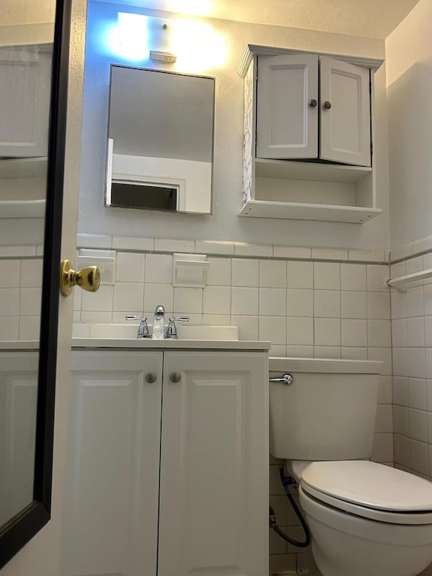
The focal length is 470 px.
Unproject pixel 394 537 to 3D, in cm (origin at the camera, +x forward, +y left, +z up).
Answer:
(111, -43, -60)

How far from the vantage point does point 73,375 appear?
4.44 ft

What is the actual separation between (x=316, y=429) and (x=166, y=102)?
1431 millimetres

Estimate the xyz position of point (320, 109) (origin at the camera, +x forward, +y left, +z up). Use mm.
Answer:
(1871, -417, 714)

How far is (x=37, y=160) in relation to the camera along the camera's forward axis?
612mm

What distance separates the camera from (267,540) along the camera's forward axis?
4.48 feet

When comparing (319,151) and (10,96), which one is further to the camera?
(319,151)

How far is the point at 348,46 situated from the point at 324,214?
84 cm

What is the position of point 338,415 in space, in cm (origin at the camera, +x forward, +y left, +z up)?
(164, -43, -45)

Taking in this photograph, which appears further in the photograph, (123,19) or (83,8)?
(123,19)

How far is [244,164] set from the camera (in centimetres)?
197

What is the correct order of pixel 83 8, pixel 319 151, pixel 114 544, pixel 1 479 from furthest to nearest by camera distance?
pixel 319 151 → pixel 114 544 → pixel 83 8 → pixel 1 479

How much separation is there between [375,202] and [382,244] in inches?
8.8

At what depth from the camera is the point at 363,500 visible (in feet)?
3.77

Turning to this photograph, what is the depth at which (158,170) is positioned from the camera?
75.9 inches

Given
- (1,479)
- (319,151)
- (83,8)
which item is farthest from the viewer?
(319,151)

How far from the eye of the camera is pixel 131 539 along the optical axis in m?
1.31

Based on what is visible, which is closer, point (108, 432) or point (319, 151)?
point (108, 432)

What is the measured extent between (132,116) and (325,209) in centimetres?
88

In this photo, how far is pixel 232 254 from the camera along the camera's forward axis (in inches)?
76.6

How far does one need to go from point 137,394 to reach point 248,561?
0.59 metres

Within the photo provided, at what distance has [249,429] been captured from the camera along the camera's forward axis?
1.41m

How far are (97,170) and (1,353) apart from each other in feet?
4.95
